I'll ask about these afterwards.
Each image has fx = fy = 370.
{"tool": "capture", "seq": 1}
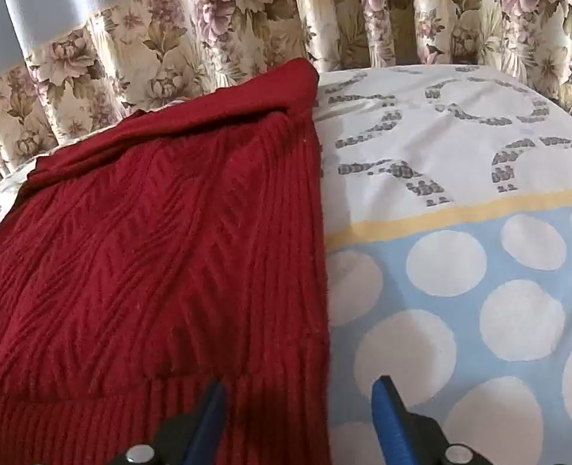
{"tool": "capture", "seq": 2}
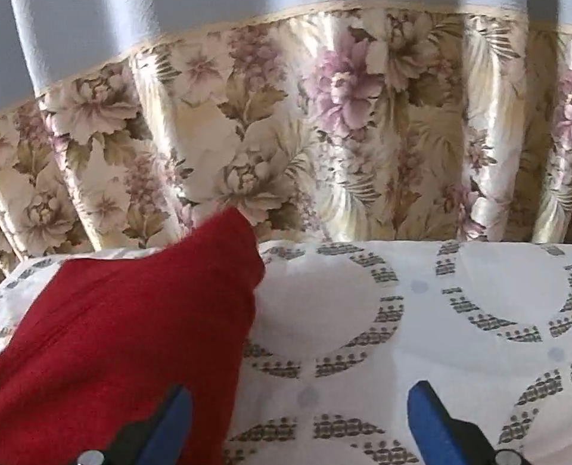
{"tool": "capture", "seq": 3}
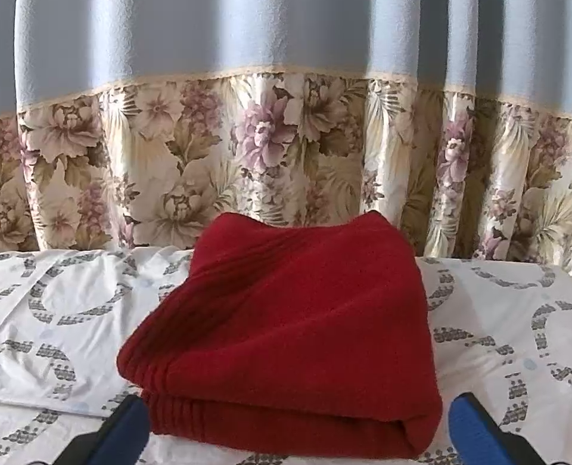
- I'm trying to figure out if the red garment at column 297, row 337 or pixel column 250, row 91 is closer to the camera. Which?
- the red garment at column 297, row 337
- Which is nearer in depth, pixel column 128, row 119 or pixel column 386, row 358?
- pixel column 386, row 358
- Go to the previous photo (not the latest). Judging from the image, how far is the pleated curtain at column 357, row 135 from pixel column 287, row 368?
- 28.0 cm
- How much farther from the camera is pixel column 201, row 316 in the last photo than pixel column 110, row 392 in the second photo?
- 7.4 cm
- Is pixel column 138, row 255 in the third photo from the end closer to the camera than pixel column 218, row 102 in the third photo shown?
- yes
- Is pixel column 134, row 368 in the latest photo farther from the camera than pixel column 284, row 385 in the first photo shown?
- yes
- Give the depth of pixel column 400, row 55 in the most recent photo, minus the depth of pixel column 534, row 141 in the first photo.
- 19.4 cm
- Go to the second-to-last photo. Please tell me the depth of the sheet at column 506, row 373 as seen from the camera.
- 22.4 cm
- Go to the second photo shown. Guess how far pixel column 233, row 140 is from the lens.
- 52.0 cm
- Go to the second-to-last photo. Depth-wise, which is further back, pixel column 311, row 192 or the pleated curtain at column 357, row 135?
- pixel column 311, row 192
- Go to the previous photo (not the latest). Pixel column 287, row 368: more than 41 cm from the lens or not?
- no
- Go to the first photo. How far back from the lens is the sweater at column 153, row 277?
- 20.2 cm
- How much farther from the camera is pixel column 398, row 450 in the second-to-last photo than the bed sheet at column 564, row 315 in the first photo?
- 5.5 cm
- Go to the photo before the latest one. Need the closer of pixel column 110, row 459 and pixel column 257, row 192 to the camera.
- pixel column 110, row 459
